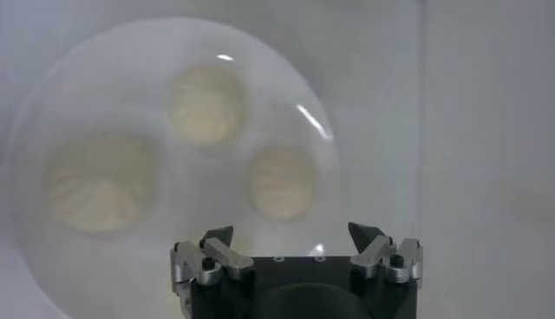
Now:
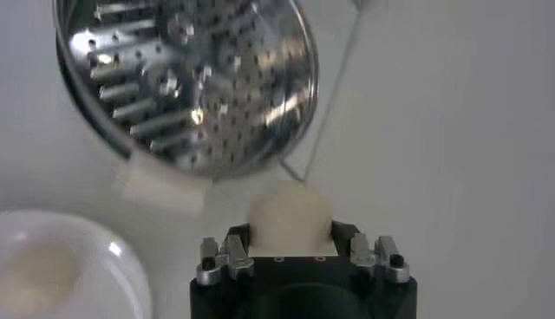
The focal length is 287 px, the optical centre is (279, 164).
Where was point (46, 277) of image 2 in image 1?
[201, 130]
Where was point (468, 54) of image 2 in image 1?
out of view
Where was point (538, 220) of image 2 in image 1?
out of view
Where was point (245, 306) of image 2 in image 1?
on the gripper
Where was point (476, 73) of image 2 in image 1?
out of view
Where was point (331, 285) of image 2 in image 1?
on the gripper
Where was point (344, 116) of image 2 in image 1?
out of view
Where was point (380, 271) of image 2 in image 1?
on the gripper
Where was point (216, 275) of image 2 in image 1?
on the gripper
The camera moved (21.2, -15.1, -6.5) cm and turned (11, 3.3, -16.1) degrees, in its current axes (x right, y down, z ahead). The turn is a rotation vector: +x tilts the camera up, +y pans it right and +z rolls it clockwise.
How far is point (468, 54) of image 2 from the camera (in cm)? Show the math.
In image 1: out of view, so can't triangulate
Depth ≈ 53.1 cm
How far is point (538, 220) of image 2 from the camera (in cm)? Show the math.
In image 1: out of view, so can't triangulate
Depth ≈ 43.2 cm
